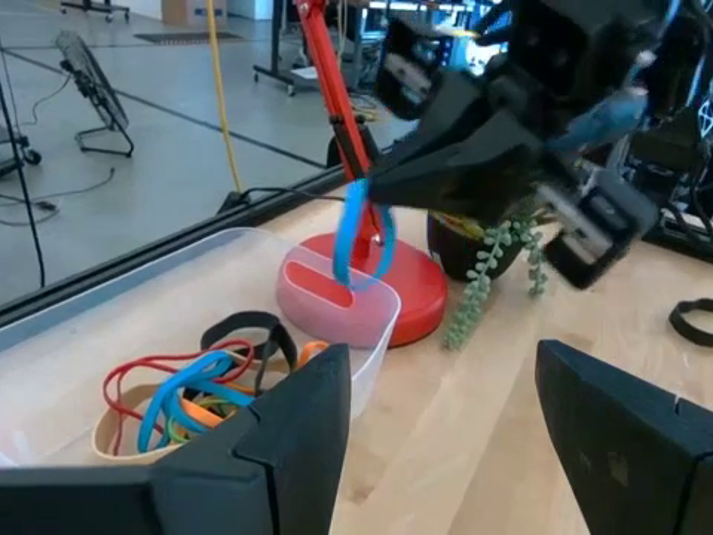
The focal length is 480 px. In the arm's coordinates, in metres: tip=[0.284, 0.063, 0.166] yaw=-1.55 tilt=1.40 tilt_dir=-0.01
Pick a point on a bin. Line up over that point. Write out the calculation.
Bin: pixel (6, 370)
Where the gripper would land: below the picture
Gap right in the picture ≈ -0.230 m
Gap up in the picture ≈ 0.146 m
Picture right, in the arm's axes = (cos(yaw), sin(yaw)) = (cos(-1.55), sin(-1.55)) = (0.021, -1.000)
Picture up, in the arm's axes = (-sin(yaw), cos(yaw)) = (1.000, 0.021)
Move = gap right · picture right + gap up · picture up = -0.230 · (0.021, -1.000) + 0.146 · (1.000, 0.021) = (0.141, 0.233) m
New position = tip + move = (0.284, 0.063) + (0.141, 0.233) = (0.425, 0.296) m
Length of the move = √(0.141² + 0.233²) = 0.272 m
Lined up to begin with (within 0.02 m)? 0.272 ≥ 0.02, so no
